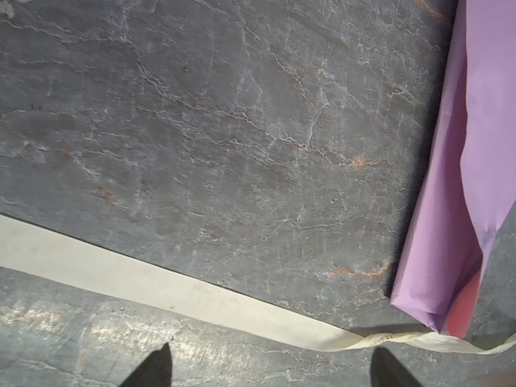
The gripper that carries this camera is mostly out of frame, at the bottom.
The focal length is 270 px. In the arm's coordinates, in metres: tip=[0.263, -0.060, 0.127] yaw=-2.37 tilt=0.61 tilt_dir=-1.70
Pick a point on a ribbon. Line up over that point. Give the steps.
Ribbon: pixel (83, 260)
Going straight down, the gripper lands at: (184, 272)
Error right in the image ~ -0.060 m
Error up in the image ~ 0.017 m
Image right, in the arm's axes = (cos(yaw), sin(yaw)) = (cos(-2.37), sin(-2.37)) = (-0.717, -0.697)
Image up, in the arm's axes = (-sin(yaw), cos(yaw)) = (0.697, -0.717)
Move = error right * image right + error up * image up = -0.060 * (-0.717, -0.697) + 0.017 * (0.697, -0.717) = (0.055, 0.030) m
Goal = tip + move = (0.263, -0.060) + (0.055, 0.030) = (0.318, -0.030) m
Length of the move = sqrt(0.055**2 + 0.030**2) = 0.063 m
Lined up before the move (within 0.02 m)? 0.063 >= 0.02, so no
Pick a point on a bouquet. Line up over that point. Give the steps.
Bouquet: pixel (479, 141)
Going straight down, the gripper lands at: (184, 272)
Error right in the image ~ 0.278 m
Error up in the image ~ 0.096 m
Image right, in the arm's axes = (cos(yaw), sin(yaw)) = (cos(-2.37), sin(-2.37)) = (-0.717, -0.697)
Image up, in the arm's axes = (-sin(yaw), cos(yaw)) = (0.697, -0.717)
Move = error right * image right + error up * image up = 0.278 * (-0.717, -0.697) + 0.096 * (0.697, -0.717) = (-0.132, -0.263) m
Goal = tip + move = (0.263, -0.060) + (-0.132, -0.263) = (0.131, -0.323) m
Length of the move = sqrt((-0.132)**2 + (-0.263)**2) = 0.294 m
Lined up before the move (within 0.02 m)? 0.294 >= 0.02, so no
